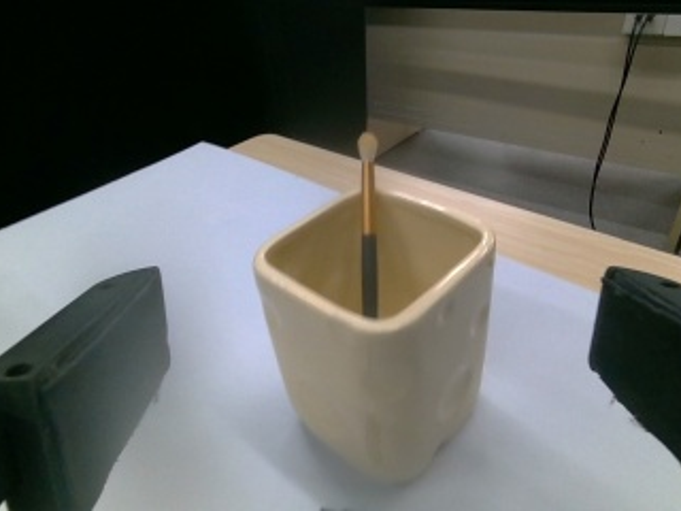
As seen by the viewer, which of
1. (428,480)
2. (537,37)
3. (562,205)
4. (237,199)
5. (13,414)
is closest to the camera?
(13,414)

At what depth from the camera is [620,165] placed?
128.2 cm

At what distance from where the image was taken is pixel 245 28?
948 mm

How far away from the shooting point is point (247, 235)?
416 mm

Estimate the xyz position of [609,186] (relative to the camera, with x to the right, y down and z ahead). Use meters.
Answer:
(0.939, -0.242, 1.609)

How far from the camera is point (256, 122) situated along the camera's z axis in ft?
3.440

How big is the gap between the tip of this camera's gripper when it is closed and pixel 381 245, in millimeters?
132

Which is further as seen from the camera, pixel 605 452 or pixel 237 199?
pixel 237 199

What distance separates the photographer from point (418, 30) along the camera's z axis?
1451 mm

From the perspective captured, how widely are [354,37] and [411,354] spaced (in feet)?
4.004

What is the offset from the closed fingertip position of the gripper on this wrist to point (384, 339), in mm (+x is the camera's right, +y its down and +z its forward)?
(7, 22, 44)

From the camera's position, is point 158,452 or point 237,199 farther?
point 237,199

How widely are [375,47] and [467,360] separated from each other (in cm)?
157.9

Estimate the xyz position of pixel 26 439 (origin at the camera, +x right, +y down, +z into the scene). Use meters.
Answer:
(-0.038, 0.022, 0.055)

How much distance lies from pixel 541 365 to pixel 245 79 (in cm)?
90.4

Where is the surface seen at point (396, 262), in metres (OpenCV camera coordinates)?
(0.029, 0.004, 0.242)

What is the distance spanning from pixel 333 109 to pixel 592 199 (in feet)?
2.750

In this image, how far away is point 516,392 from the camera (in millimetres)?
255

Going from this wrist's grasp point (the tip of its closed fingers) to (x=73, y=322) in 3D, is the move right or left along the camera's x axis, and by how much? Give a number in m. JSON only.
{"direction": "left", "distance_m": 0.047}

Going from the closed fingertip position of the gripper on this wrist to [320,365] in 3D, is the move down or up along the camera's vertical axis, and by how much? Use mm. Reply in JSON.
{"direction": "down", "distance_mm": 38}

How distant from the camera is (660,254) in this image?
36.4 cm

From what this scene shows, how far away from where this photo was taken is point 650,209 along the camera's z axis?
1.474m

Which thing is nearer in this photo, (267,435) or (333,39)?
(267,435)

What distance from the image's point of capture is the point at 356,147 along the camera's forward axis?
1.389 m

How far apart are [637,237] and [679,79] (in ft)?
1.530

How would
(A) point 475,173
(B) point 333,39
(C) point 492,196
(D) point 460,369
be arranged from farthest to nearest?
1. (A) point 475,173
2. (C) point 492,196
3. (B) point 333,39
4. (D) point 460,369

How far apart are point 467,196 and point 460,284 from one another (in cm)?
31.6
